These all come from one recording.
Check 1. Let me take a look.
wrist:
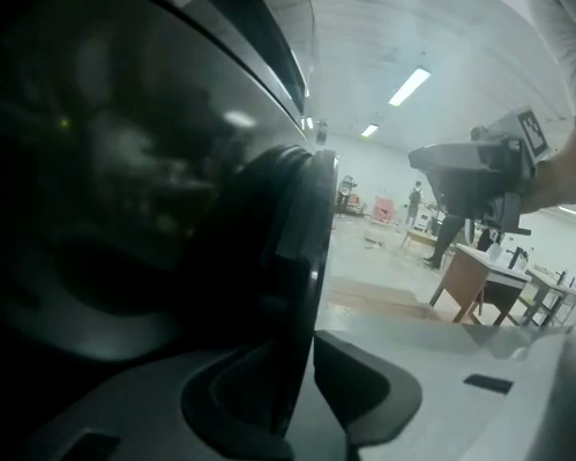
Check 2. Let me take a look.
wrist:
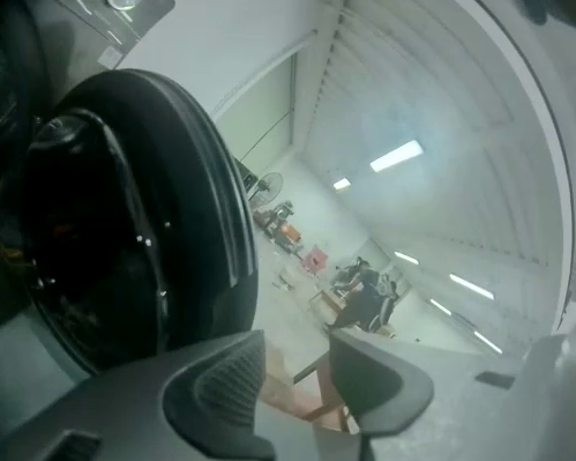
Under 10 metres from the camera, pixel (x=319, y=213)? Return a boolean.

true

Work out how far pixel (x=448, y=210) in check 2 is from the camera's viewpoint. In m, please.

2.4 metres

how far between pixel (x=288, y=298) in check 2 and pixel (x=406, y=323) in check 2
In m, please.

5.3 metres

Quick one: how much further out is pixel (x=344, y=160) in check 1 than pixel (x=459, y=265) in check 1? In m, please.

4.5 metres

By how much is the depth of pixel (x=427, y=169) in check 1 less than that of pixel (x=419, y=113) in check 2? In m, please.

1.4 metres

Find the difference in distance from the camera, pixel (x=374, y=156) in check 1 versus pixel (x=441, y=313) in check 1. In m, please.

4.1 metres

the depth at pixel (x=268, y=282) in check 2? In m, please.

2.7 metres

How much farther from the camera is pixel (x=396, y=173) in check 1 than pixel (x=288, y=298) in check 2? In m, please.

2.4 metres

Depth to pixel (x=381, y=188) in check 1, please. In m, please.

5.4 metres

